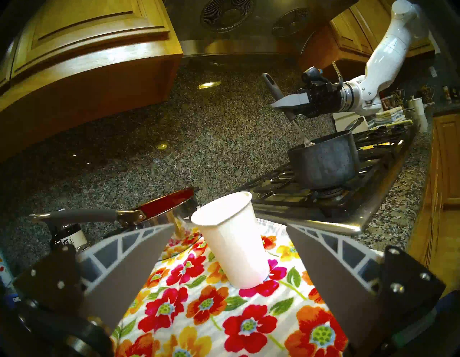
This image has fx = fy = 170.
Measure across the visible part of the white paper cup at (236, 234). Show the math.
Physical size ≈ 12.8 cm
Opposite edges: (216, 199), (263, 281)
Size in the image = √((263 - 216)² + (281 - 199)²) = 95 px
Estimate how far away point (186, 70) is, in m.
0.703
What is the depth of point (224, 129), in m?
0.772
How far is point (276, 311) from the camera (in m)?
0.162
